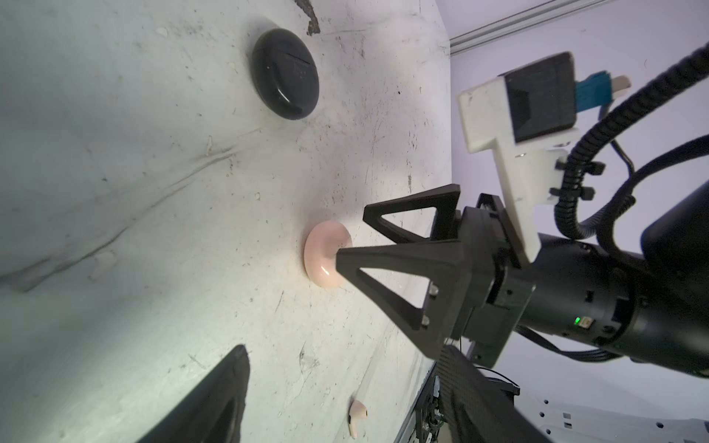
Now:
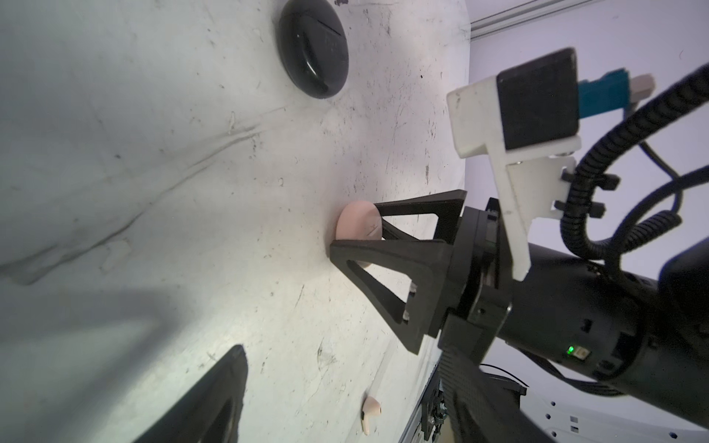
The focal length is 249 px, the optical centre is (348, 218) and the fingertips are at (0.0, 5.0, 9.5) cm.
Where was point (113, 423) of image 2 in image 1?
[99, 418]
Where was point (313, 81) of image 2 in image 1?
[284, 105]
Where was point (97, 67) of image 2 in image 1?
[87, 106]
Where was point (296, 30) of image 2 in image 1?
[266, 62]
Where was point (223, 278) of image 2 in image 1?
[203, 285]
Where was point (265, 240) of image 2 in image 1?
[244, 250]
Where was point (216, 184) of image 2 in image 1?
[196, 200]
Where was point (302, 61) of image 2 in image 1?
[273, 88]
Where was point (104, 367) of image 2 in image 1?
[92, 365]
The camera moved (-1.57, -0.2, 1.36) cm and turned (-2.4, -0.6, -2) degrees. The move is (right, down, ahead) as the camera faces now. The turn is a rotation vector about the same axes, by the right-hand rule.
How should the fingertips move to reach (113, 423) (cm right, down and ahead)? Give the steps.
In image 1: (99, 418)
Lens distortion: small
Without the rotation = (99, 418) rotated by (2.4, 0.6, 2) degrees = (105, 391)
Disparity in y = 391 - 423 = -32 px
Pixels from centre = 391 - 218 = 173 px
Depth = (focal length * move down - pixels from centre * move ahead) / disparity = (249 * (-0.2) - 173 * 1.36) / (-32) = (-49.8 - 235.28) / (-32) = -285.08 / (-32) = 8.9 cm
Right of the camera ~ -8.4 cm
Down from the camera ~ 6.9 cm
Offset = (right, down, depth) - fingertips = (-8.4, 6.9, 8.9) - (0.0, 5.0, 9.5) = (-8.4, 1.9, -0.6) cm
Would the fingertips close on that exact spot? no
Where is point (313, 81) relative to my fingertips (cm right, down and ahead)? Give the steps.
In image 1: (284, 105)
Lens distortion: small
Without the rotation = (284, 105) rotated by (2.4, 0.6, 2) degrees = (290, 90)
Disparity in x = 290 - 313 = -23 px
Pixels from centre = 290 - 348 = -58 px
Depth = (focal length * move right - pixels from centre * move ahead) / disparity = (249 * (-1.57) - (-58) * 1.36) / (-23) = (-390.93 - (-78.88)) / (-23) = -312.05 / (-23) = 13.6 cm
Right of the camera ~ -1.9 cm
Down from the camera ~ -7.0 cm
Offset = (right, down, depth) - fingertips = (-1.9, -7.0, 13.6) - (0.0, 5.0, 9.5) = (-1.9, -12.0, 4.1) cm
Would the fingertips close on that exact spot? no
